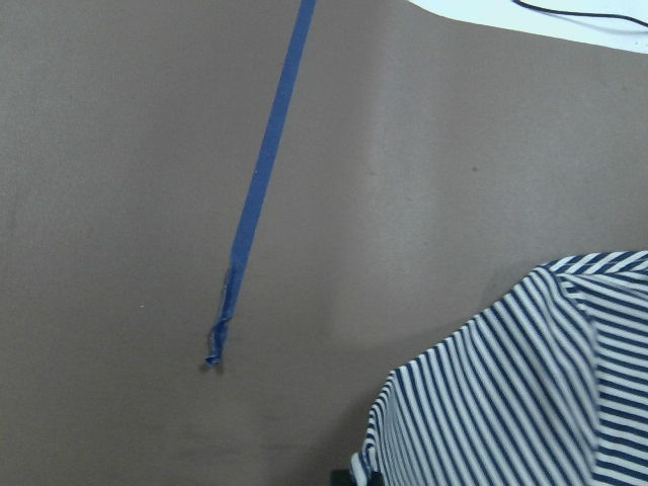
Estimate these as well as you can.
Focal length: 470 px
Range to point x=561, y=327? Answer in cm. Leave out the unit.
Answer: 23.3
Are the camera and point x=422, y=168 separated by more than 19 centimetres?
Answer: yes
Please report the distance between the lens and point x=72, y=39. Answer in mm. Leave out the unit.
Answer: 301
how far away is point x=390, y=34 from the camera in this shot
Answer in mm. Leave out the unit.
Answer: 315
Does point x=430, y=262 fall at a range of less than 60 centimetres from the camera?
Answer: yes
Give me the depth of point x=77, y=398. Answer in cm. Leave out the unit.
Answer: 22.0
